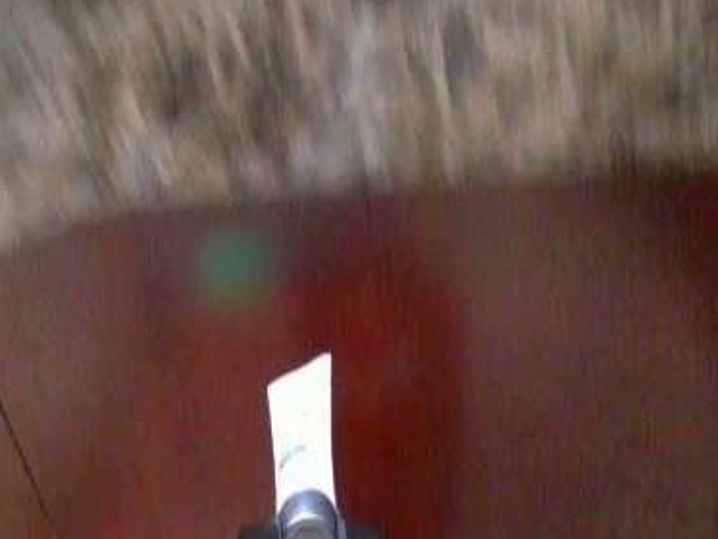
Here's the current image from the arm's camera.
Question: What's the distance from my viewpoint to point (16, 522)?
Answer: around 60.7cm

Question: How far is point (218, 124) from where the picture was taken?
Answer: around 38.6cm

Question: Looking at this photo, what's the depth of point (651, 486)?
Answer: around 53.2cm

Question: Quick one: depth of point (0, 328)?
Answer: around 49.2cm

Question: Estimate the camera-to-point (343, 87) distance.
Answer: around 37.4cm

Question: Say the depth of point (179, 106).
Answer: around 38.2cm

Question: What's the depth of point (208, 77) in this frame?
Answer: around 37.2cm

